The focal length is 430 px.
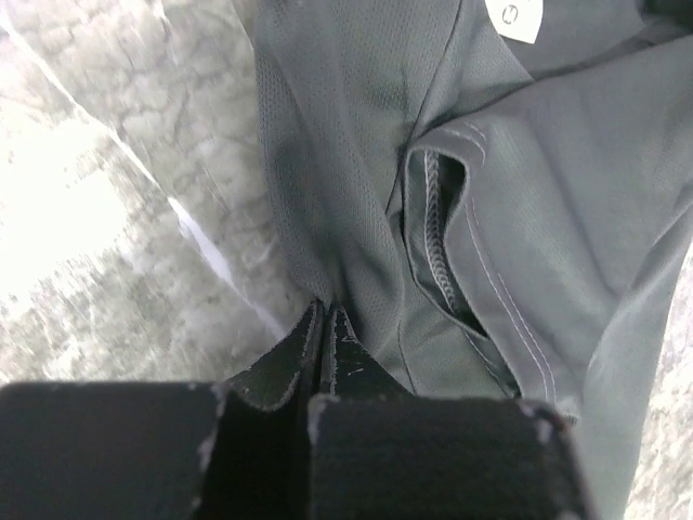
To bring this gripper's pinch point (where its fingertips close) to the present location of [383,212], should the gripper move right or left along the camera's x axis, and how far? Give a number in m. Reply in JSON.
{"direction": "right", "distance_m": 0.019}

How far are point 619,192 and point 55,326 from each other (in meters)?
0.222

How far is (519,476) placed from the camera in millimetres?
29

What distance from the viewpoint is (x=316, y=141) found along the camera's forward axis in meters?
0.133

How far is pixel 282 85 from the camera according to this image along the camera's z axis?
12.9 cm

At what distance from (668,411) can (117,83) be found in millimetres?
326

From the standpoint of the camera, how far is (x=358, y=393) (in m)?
0.033

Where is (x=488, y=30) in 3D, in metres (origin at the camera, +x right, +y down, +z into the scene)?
(0.050, -0.080, 0.145)

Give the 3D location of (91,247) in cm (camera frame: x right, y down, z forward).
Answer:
(-7.4, -0.4, 12.3)

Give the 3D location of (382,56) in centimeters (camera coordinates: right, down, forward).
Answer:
(1.2, -6.5, 13.4)

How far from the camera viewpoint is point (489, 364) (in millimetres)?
171

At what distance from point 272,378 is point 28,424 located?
52 millimetres

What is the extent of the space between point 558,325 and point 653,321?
3.08 inches

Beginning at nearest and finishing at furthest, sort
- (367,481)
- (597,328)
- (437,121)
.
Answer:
1. (367,481)
2. (437,121)
3. (597,328)

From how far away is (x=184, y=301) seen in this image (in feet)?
0.445

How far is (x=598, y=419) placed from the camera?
211 millimetres

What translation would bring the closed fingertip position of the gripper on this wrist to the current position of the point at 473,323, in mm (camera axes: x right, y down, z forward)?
(55, 6, 13)

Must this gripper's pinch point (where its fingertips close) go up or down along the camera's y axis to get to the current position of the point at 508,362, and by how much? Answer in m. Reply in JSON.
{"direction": "down", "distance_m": 0.022}

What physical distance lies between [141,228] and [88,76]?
43 mm

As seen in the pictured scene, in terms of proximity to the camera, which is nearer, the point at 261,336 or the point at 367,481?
the point at 367,481

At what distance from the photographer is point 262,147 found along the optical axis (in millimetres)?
134

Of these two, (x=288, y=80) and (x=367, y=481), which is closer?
(x=367, y=481)

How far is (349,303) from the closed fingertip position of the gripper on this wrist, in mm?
8

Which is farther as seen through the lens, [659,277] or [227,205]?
[659,277]

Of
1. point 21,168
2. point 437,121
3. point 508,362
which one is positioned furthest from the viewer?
point 508,362

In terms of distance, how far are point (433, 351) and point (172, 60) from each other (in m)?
0.132

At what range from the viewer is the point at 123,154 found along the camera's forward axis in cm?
12.1
